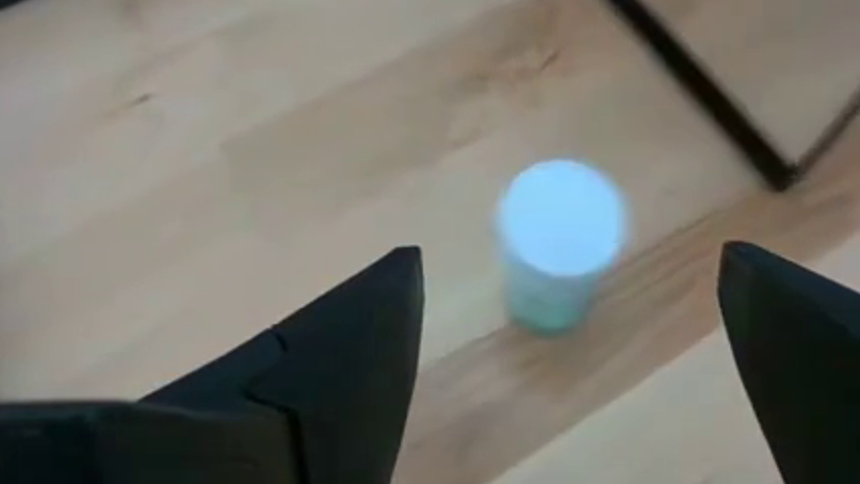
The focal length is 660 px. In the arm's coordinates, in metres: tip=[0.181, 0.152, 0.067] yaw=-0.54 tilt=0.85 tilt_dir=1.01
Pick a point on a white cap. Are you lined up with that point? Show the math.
White cap: at (559, 213)
Where the gripper would land, going straight down: (538, 377)
Gap right in the image ≈ 0.001 m
Gap up in the image ≈ 0.023 m
Image right, in the arm's axes = (cos(yaw), sin(yaw)) = (cos(-0.54), sin(-0.54)) = (0.858, -0.514)
Image up, in the arm's axes = (-sin(yaw), cos(yaw)) = (0.514, 0.858)
Move = gap right × image right + gap up × image up = 0.001 × (0.858, -0.514) + 0.023 × (0.514, 0.858) = (0.013, 0.019) m
New position = tip + move = (0.181, 0.152) + (0.013, 0.019) = (0.194, 0.171) m
Distance to move = √(0.013² + 0.019²) = 0.023 m
Lined up (within 0.02 m)? 0.023 ≥ 0.02, so no
